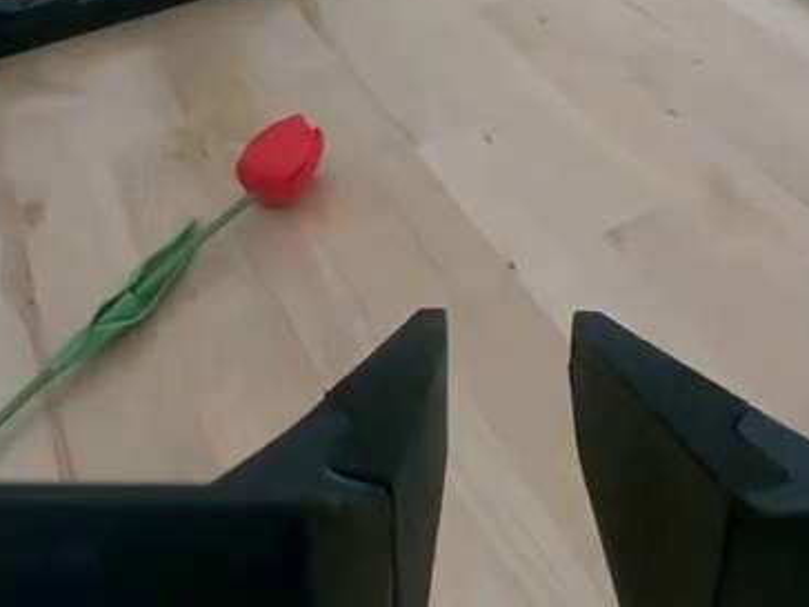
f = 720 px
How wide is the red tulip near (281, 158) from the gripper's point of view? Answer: 45 mm
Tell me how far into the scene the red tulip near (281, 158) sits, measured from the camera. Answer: 334 mm
